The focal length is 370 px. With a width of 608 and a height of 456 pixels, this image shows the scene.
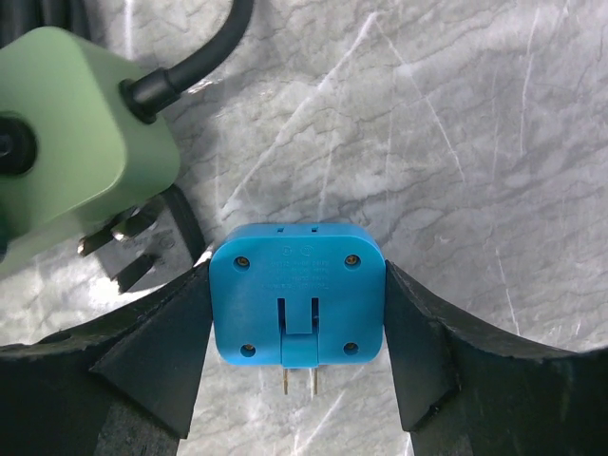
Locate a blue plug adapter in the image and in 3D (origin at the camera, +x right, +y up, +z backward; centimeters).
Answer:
(297, 306), at (-0.5, -2.9, -13.5)

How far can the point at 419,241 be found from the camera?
15.0cm

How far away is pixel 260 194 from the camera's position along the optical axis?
14.5 cm

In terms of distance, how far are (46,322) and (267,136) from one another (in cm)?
12.6

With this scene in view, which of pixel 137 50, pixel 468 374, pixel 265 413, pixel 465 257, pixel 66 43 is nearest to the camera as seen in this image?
pixel 468 374

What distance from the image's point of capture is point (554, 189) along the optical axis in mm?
145

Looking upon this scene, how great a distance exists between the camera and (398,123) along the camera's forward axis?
13.8 centimetres

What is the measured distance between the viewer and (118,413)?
0.242 ft

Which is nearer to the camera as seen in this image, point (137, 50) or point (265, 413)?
point (137, 50)

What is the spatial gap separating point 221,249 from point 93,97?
0.192 ft

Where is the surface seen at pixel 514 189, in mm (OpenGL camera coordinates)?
(79, 14, -145)

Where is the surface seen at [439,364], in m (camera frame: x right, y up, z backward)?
(0.027, -0.029, -0.079)

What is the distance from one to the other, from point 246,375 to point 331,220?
0.267ft

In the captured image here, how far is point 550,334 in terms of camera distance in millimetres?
163

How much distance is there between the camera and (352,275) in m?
0.13

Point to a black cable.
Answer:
(195,59)

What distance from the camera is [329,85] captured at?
0.439 feet

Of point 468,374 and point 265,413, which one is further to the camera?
point 265,413

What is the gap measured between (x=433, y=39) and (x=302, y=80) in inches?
1.89
